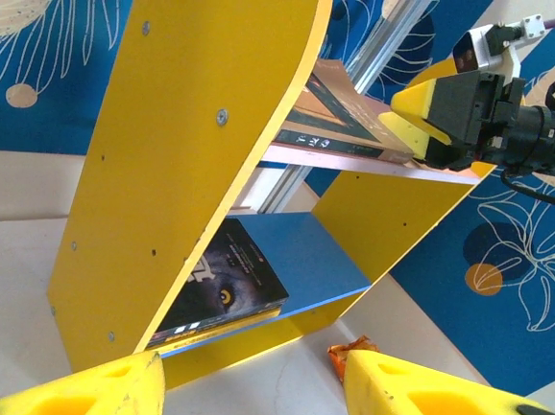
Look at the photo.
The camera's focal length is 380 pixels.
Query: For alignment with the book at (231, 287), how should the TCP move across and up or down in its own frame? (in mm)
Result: 24 millimetres to the left, then 190 millimetres down
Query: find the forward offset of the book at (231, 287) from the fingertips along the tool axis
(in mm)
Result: 315 millimetres
